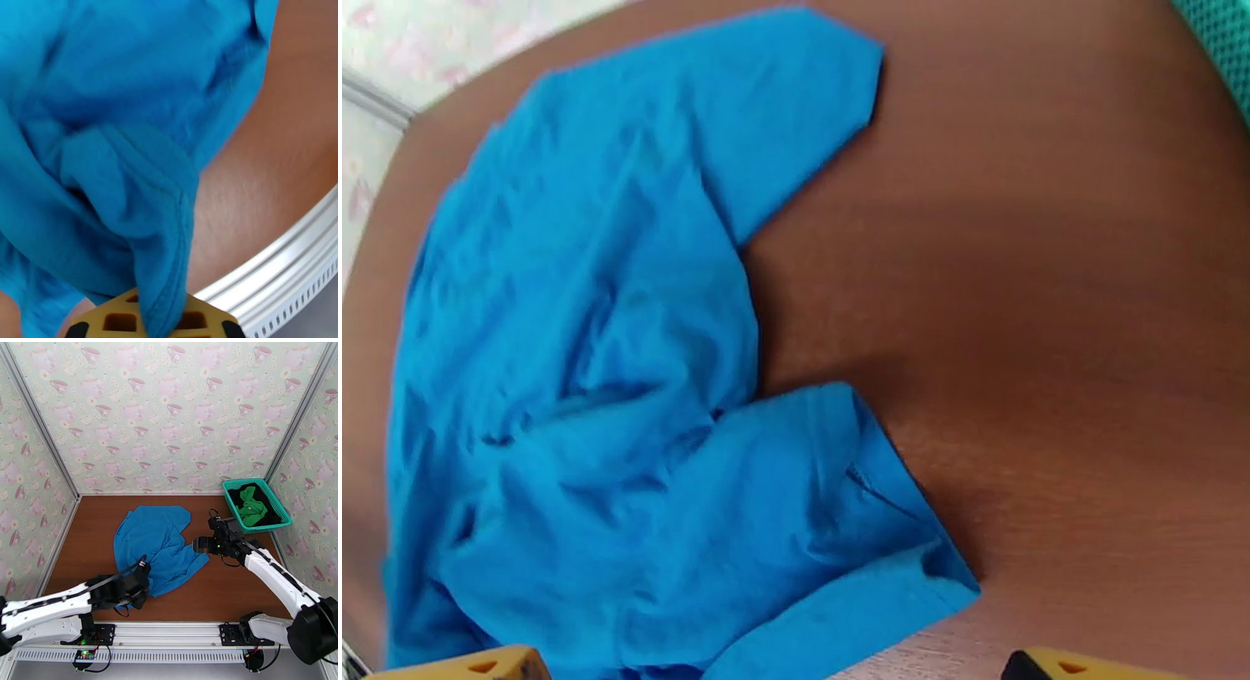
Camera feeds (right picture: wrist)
[INFO] the blue cloth seen at <628, 435> lateral offset from the gripper axis: Left: 3.1 inches
[INFO] approach-axis distance from the fingertips to the blue cloth seen at <628, 435>: 6.0 inches
